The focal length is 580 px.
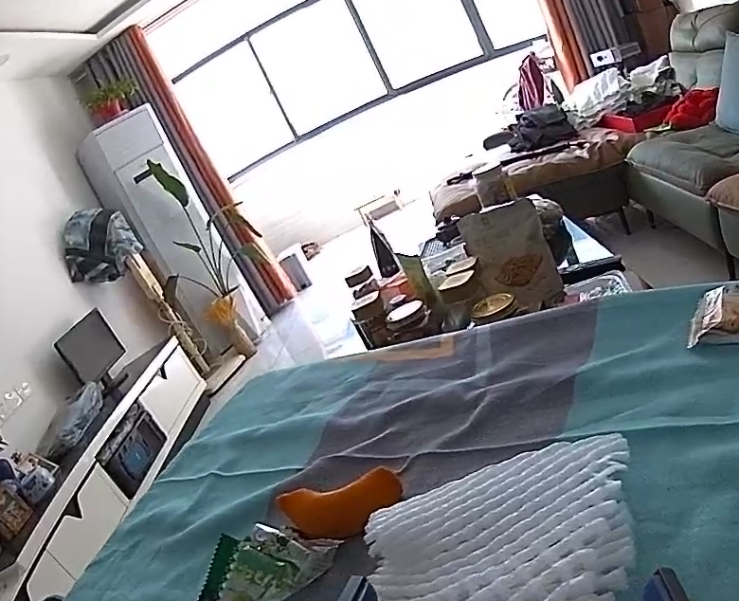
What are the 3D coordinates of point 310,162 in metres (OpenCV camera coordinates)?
(-0.567, -1.253, 5.173)

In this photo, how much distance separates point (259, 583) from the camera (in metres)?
0.245

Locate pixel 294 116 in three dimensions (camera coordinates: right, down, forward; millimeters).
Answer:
(-735, -1683, 5100)

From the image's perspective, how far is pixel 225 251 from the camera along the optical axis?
3.732m

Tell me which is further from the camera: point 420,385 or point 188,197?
point 188,197

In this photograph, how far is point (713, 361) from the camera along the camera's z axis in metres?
0.248

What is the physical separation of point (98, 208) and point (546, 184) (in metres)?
2.722

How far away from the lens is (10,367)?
7.540ft

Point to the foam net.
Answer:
(513, 547)

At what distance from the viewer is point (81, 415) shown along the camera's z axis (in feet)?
7.733

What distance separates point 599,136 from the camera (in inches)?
95.90

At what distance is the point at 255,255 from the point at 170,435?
155.3 cm

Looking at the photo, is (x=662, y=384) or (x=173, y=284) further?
(x=173, y=284)

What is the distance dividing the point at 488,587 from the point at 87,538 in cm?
213.1

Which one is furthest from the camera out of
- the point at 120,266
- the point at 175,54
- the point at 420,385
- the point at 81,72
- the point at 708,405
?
the point at 175,54

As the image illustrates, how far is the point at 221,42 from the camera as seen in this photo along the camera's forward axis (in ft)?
15.399

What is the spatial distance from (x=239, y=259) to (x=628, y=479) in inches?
149.44

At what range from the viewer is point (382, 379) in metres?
0.408
